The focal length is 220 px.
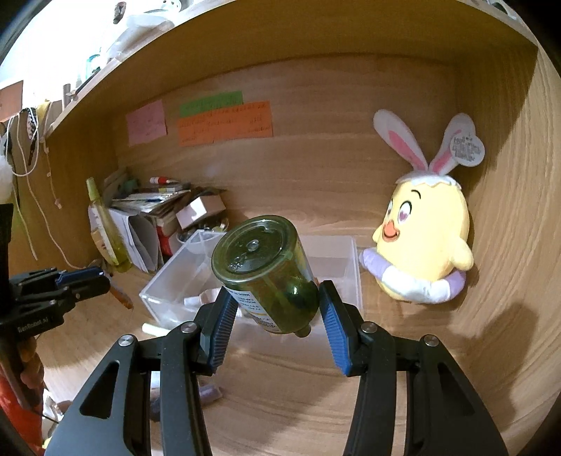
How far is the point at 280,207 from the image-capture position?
16.07 inches

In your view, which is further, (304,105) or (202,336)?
(304,105)

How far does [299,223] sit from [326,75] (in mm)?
272

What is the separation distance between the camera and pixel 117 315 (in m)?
0.286

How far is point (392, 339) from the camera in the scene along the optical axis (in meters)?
0.065

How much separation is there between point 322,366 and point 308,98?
0.375 meters

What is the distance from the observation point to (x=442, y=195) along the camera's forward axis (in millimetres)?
195

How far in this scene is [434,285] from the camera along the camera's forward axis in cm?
19.0

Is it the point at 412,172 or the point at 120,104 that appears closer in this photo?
the point at 412,172

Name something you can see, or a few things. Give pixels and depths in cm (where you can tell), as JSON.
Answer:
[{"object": "yellow chick plush", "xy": [423, 242], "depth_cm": 20.5}, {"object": "green glass bottle", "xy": [265, 270]}]

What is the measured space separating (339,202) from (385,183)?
8.8 centimetres

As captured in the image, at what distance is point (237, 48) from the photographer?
0.706 feet

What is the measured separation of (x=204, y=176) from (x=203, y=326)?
1.295ft

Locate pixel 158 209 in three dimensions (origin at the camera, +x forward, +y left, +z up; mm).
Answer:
(356, 219, 44)

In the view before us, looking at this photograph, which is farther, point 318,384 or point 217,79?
point 217,79

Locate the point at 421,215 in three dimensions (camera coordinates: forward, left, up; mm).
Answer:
(208, -167, 21)

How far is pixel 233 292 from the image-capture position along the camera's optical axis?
0.086 metres

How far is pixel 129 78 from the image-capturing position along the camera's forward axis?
224 mm
